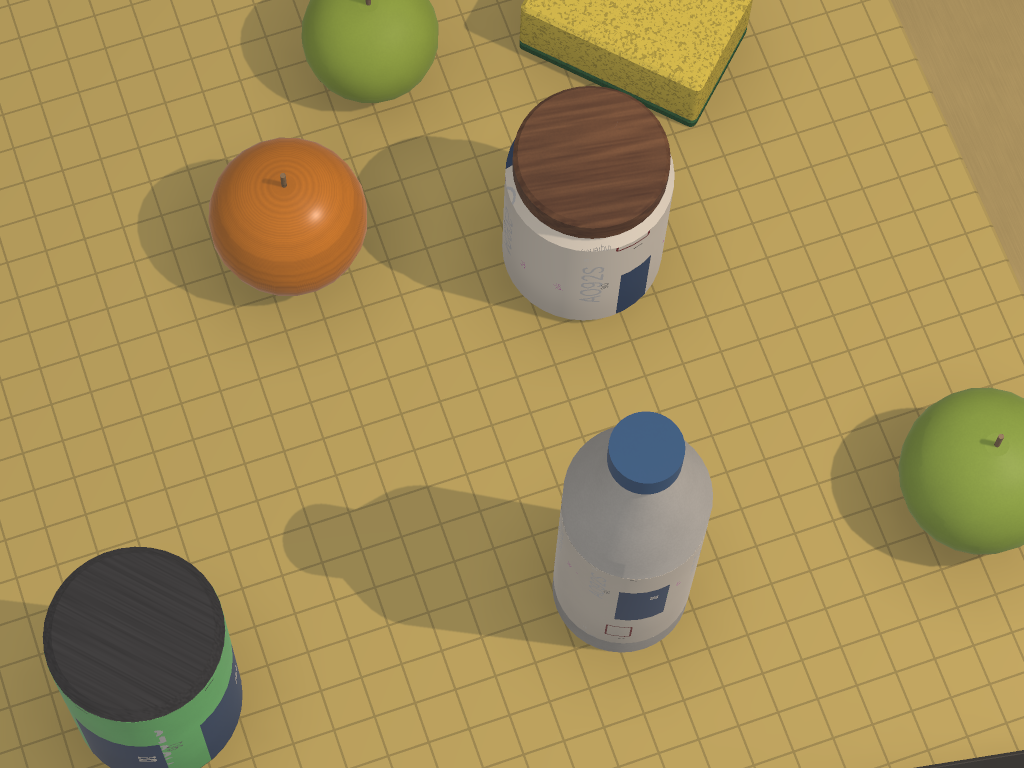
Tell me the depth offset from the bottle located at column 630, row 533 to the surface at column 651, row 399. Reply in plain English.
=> It's 0.18 metres farther away.
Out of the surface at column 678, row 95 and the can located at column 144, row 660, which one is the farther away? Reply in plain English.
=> It would be the surface at column 678, row 95.
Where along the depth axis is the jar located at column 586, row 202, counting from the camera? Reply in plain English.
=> 1.21 metres, roughly.
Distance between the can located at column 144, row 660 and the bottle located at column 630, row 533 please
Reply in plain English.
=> ~0.20 metres
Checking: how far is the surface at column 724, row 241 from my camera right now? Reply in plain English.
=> It's about 1.32 metres away.
